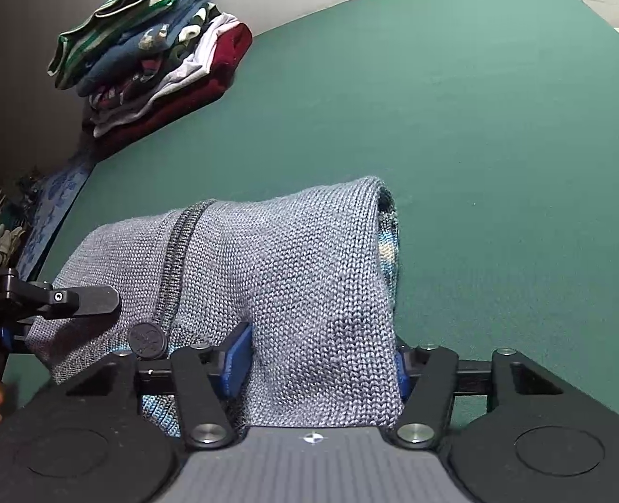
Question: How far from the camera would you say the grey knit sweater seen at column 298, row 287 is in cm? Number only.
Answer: 12.9

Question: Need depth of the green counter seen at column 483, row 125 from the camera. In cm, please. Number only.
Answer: 21.4

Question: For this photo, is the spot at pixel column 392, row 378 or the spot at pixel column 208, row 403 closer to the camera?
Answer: spot at pixel column 208, row 403

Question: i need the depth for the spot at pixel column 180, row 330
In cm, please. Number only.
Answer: 15.7

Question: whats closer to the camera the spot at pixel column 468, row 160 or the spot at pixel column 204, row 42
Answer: spot at pixel column 468, row 160

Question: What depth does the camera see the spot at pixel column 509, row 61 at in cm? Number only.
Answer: 23.9

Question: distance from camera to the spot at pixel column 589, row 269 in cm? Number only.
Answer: 13.6

